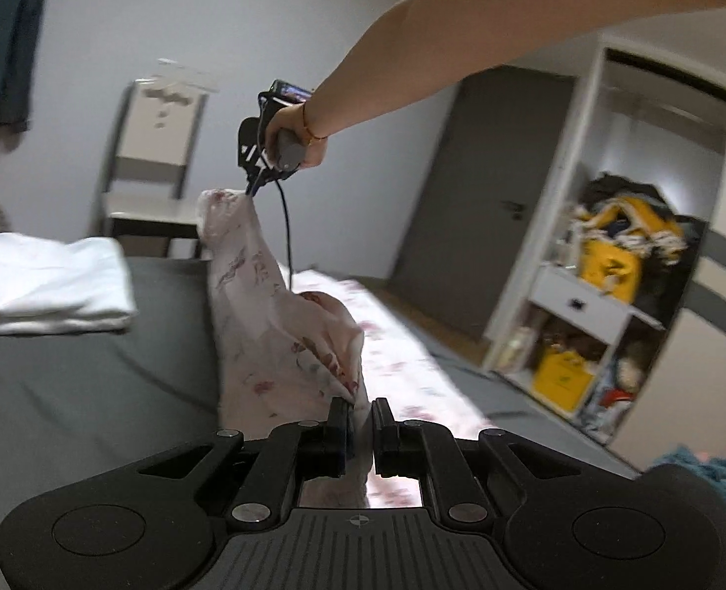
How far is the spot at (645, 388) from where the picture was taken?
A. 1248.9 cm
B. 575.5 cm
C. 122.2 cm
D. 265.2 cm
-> C.
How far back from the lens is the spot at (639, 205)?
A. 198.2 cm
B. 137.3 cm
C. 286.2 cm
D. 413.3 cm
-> B.
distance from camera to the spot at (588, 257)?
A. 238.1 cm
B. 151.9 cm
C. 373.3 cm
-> B.
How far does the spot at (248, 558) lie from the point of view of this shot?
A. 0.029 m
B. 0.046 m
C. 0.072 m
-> B.
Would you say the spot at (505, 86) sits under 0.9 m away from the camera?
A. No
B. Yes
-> A.
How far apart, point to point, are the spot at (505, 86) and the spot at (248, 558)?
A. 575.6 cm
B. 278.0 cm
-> B.
